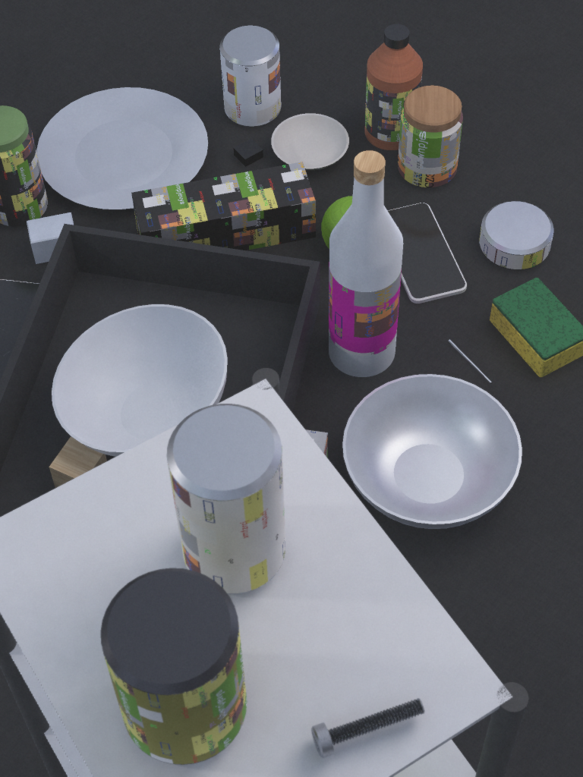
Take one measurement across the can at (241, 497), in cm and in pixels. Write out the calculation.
Actual span ≈ 6.4 cm
Endpoints: (174, 501), (283, 496)
Apparent span = √((283 − 174)² + (501 − 496)²) = 109 px
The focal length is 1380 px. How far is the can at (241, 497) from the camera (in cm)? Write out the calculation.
Distance = focal length × actual span ÷ apparent span = 1380 × 6.4 ÷ 109 = 81.0 cm
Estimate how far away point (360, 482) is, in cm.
143.8
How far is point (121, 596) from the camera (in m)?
0.75
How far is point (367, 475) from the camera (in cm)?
145.8
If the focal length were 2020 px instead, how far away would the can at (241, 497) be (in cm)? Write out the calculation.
Distance = focal length × actual span ÷ apparent span = 2020 × 6.4 ÷ 109 = 118.6 cm
